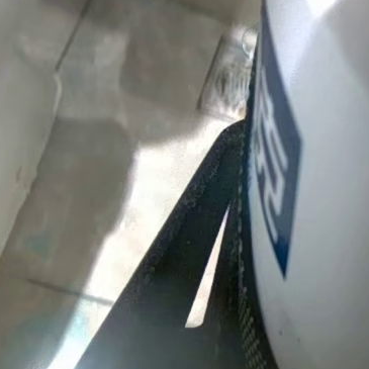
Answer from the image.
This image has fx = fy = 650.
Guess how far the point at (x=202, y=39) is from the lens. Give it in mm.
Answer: 815 mm.
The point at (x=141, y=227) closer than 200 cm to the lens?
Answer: Yes.
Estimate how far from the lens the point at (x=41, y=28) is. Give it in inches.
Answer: 31.6 in.
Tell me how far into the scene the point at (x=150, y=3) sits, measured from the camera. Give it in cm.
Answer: 82.3 cm.
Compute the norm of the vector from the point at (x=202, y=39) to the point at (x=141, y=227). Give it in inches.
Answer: 9.8 in.
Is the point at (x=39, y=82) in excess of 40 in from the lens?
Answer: No.
